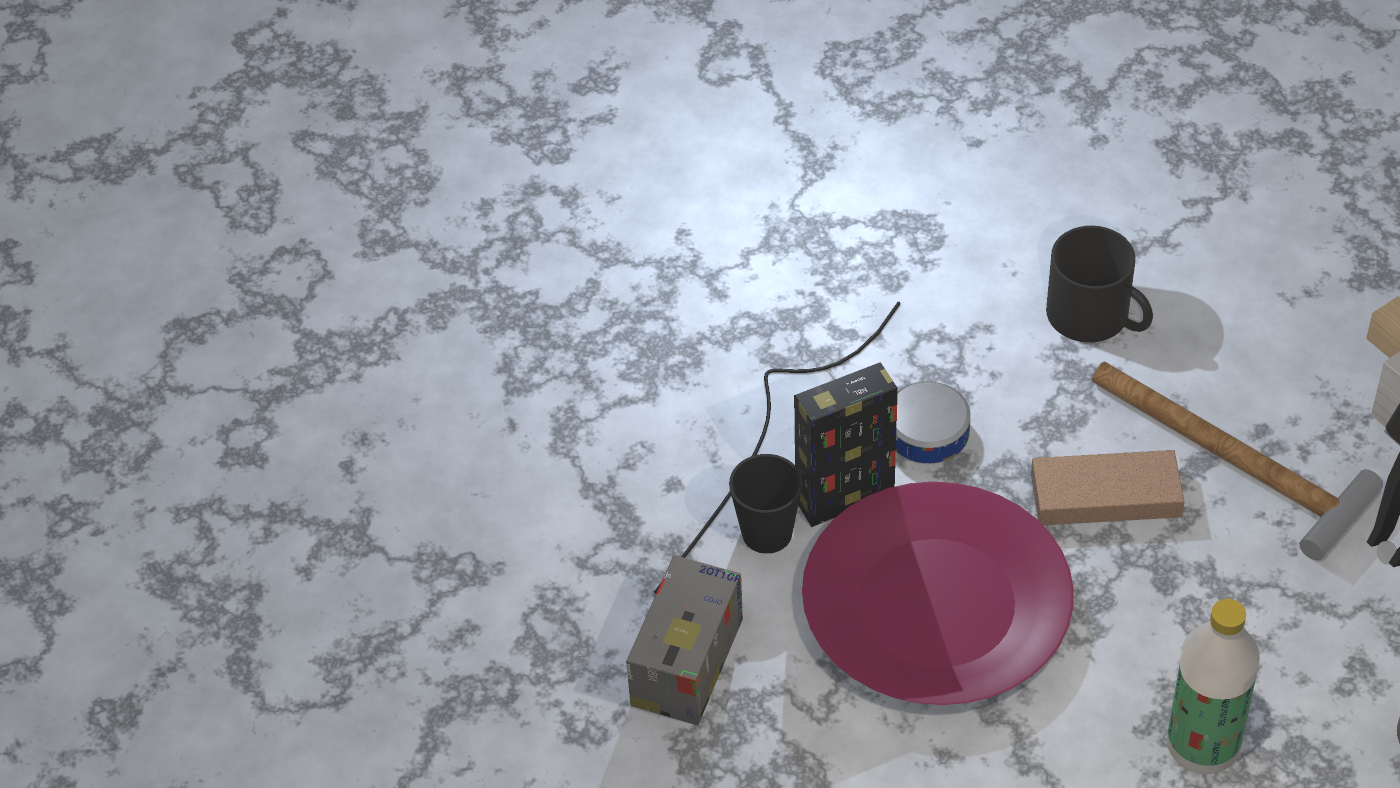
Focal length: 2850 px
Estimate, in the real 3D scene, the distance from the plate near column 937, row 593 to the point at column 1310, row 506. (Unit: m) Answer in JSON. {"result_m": 0.38}
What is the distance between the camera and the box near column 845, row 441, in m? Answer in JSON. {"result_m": 2.75}
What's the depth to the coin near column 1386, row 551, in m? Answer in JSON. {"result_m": 2.61}
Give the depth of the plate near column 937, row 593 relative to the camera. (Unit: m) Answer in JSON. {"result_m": 2.78}
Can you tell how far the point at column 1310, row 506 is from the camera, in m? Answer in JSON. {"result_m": 2.81}
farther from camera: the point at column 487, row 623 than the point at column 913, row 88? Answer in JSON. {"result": false}
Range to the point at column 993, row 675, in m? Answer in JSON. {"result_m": 2.71}
